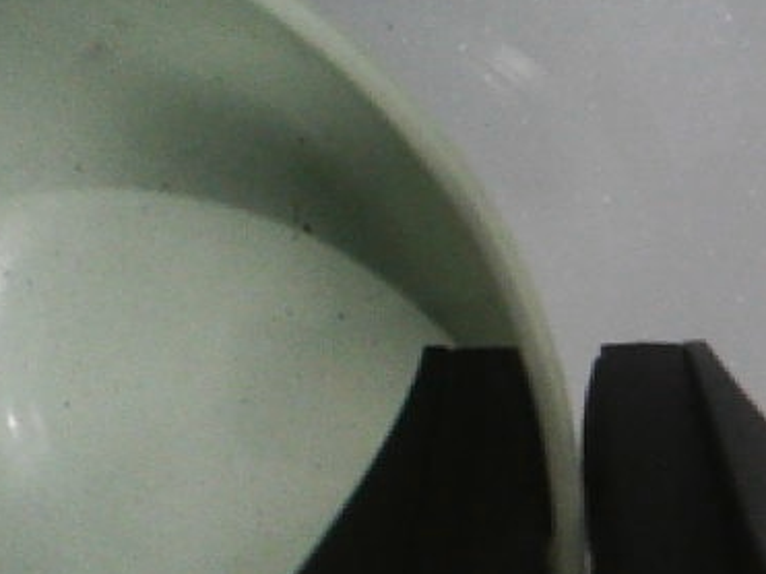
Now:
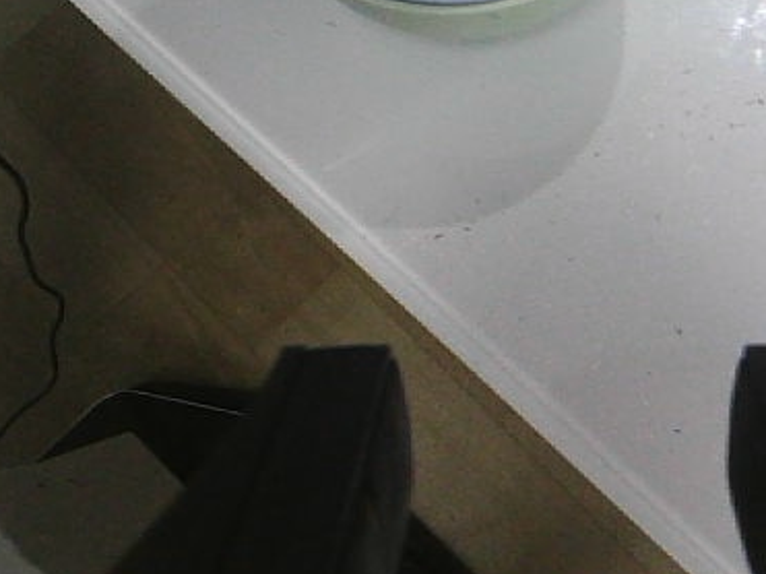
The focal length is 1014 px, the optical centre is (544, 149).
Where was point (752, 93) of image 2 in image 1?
out of view
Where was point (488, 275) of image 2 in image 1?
out of view
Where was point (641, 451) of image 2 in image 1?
out of view
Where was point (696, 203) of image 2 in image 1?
out of view
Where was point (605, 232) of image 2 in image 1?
out of view
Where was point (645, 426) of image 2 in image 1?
out of view
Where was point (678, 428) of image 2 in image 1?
out of view
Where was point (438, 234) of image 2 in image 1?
out of view
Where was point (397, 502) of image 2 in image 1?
on the gripper
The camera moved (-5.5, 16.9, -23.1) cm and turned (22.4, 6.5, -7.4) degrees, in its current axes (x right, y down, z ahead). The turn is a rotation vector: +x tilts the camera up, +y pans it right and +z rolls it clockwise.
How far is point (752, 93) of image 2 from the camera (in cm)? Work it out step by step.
In image 1: out of view, so can't triangulate
Estimated depth ≈ 34.2 cm
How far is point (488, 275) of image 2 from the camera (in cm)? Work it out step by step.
In image 1: out of view, so can't triangulate
Estimated depth ≈ 32.2 cm
